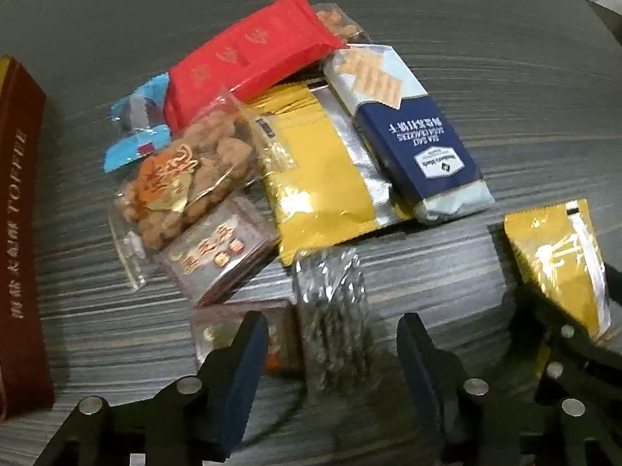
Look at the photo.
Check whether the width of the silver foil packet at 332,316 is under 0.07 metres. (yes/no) yes
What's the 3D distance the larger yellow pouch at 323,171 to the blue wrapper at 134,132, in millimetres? Straight line: 115 millimetres.
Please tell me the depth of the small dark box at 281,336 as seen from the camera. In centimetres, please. Depth: 14.9 centimetres.
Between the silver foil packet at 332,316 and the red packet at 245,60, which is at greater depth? The farther one is the red packet.
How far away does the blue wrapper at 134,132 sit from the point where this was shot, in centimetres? 17.3 centimetres from the camera.
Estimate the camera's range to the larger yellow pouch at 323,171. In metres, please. Maybe 0.183 metres.
